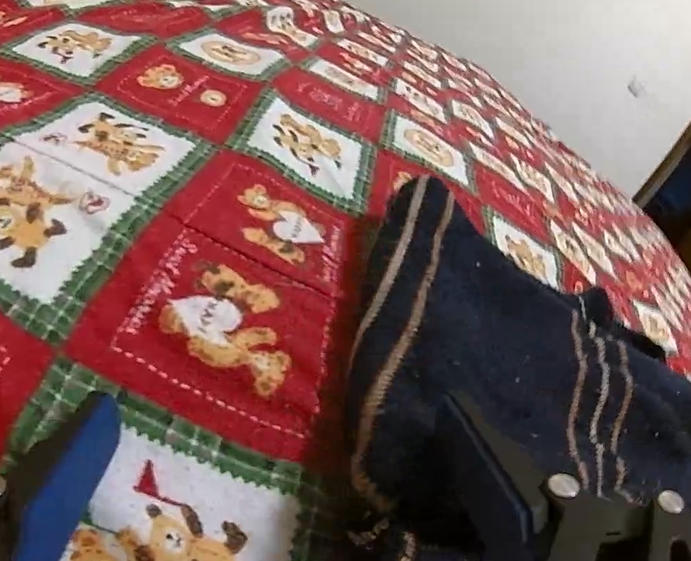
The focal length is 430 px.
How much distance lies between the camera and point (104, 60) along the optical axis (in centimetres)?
23.3

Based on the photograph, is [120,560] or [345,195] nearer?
[120,560]

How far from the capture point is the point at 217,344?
141 mm

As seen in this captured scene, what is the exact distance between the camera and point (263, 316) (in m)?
0.161

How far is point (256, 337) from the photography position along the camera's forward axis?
0.152 m

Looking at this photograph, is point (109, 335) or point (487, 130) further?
point (487, 130)

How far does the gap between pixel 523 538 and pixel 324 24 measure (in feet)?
2.239

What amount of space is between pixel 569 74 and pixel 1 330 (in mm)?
2273

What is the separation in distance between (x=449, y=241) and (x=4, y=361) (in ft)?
0.668

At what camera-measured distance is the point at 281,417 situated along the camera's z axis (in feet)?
0.443

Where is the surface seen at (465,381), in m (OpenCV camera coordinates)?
(0.050, 0.041, 0.169)

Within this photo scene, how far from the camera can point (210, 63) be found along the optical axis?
292 mm

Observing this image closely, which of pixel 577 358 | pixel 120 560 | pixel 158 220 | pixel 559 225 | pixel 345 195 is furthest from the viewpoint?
pixel 559 225

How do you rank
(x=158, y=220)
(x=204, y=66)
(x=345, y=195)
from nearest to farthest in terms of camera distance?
(x=158, y=220)
(x=345, y=195)
(x=204, y=66)

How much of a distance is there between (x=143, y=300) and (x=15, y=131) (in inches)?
4.73

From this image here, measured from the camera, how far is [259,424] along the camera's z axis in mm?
129

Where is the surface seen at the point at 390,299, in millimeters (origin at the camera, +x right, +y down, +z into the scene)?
(19, 8, 183)

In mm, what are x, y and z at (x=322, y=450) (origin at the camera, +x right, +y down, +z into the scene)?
(-6, 56, 134)

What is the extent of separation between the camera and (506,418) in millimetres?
167

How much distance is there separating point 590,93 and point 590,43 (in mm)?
261

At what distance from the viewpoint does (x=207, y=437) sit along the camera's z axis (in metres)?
0.116

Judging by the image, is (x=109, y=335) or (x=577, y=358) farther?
(x=577, y=358)

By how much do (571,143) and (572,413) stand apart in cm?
220.4
